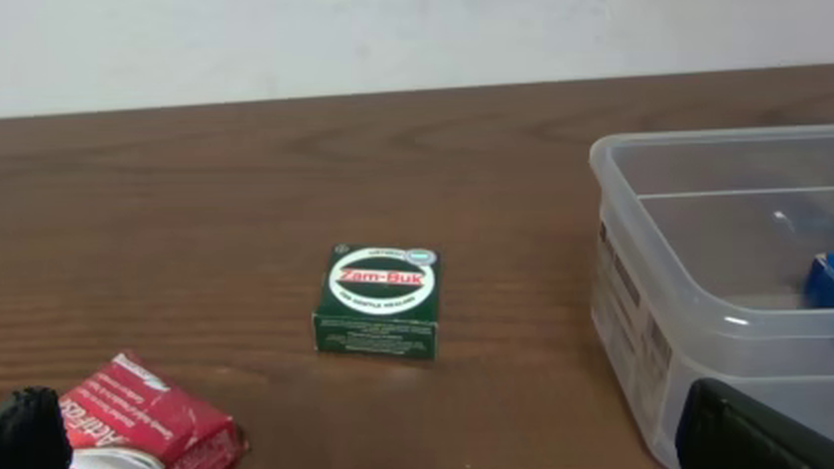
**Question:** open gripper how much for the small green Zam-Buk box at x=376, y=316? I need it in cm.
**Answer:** Somewhere near 5.9 cm.

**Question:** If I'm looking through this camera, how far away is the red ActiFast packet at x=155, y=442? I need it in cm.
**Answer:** It's about 24.9 cm away.

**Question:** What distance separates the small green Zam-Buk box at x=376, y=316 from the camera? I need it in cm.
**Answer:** It's about 32.0 cm away.

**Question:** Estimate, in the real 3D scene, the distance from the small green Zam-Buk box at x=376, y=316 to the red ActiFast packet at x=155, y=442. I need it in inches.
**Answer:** 4.7 in

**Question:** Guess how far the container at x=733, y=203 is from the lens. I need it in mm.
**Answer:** Estimated at 325 mm.

